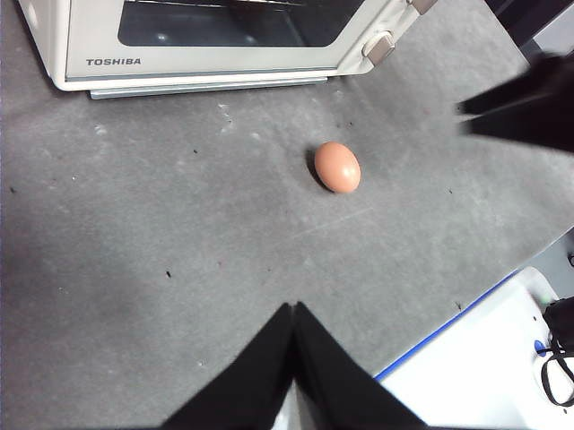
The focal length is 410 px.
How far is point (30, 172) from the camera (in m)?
0.303
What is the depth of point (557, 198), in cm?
68.7
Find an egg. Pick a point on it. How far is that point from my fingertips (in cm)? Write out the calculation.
Where the fingertips would meet: pixel (296, 313), depth ≈ 12.3 cm
Egg: pixel (338, 167), depth ≈ 42.6 cm
Forward = object depth − fingertip depth = 42.6 − 12.3 = 30.3 cm
Right of the fingertips ≈ 4.6 cm
Down from the fingertips ≈ -8.0 cm
Distance = √(forward² + right² + down²) = √(30.3² + 4.6² + (-8.0)²) = 31.7 cm
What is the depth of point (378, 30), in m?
0.443
